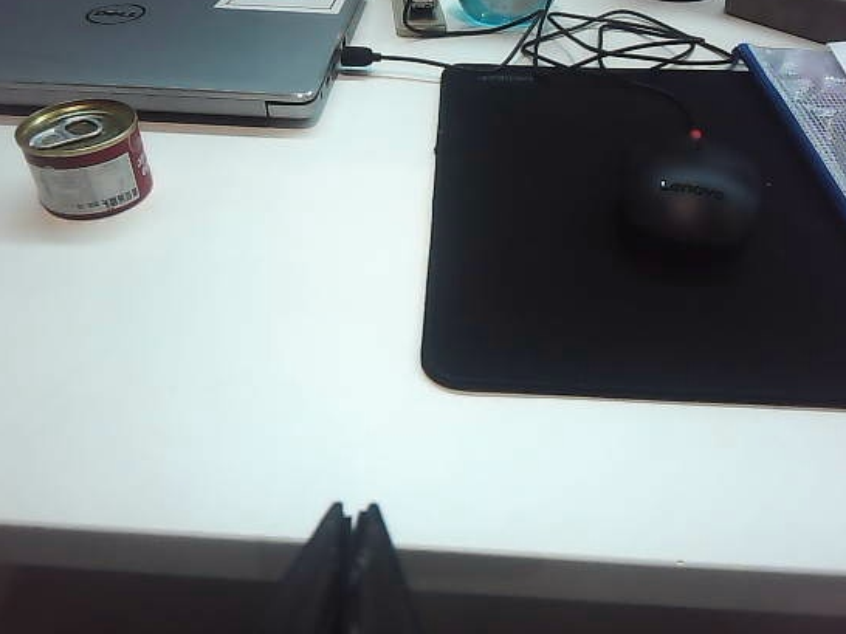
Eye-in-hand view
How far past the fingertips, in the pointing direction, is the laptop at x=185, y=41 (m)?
Estimated 0.404 m.
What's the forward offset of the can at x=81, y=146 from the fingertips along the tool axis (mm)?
240 mm more.
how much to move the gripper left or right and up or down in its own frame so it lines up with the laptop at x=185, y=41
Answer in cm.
It's 15.5 cm left and 3.8 cm down in the gripper's frame.
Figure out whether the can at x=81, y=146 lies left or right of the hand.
The can at x=81, y=146? left.
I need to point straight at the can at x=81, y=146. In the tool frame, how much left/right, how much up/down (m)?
In the end effector's frame, pointing the fingers straight at the can at x=81, y=146 calls for a shift of 0.153 m left and 0.044 m down.
